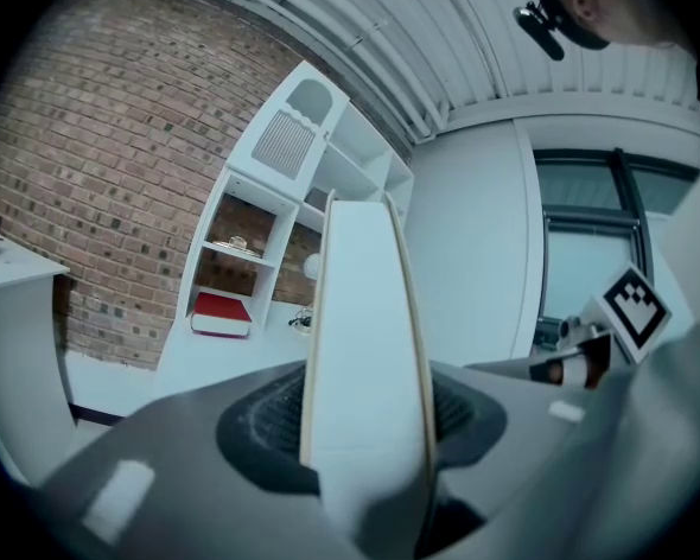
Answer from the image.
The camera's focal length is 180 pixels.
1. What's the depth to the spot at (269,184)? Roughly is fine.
541 mm
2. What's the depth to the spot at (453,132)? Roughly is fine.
1293 mm
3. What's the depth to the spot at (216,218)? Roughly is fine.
688 mm
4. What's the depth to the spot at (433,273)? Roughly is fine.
1213 mm
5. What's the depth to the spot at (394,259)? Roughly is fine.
106 mm
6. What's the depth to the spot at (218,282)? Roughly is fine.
740 mm
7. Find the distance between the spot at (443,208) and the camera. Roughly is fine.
1262 mm
